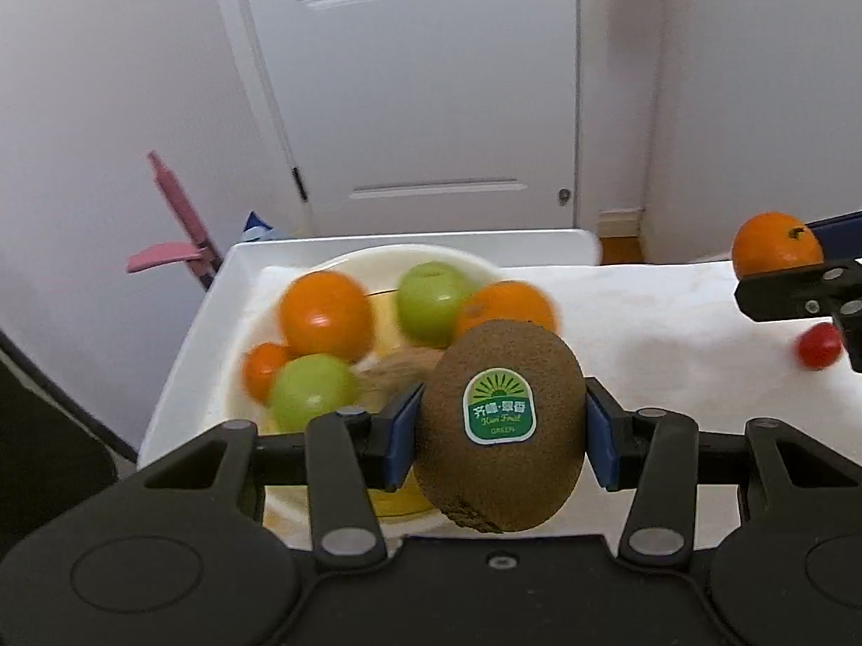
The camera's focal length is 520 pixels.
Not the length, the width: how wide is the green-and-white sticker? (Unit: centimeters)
about 1.7 cm
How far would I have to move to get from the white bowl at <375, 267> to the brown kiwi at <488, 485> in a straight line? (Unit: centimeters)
about 25.5 cm
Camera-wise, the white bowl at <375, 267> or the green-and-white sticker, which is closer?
the green-and-white sticker
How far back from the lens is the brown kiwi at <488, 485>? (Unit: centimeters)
about 12.0 cm
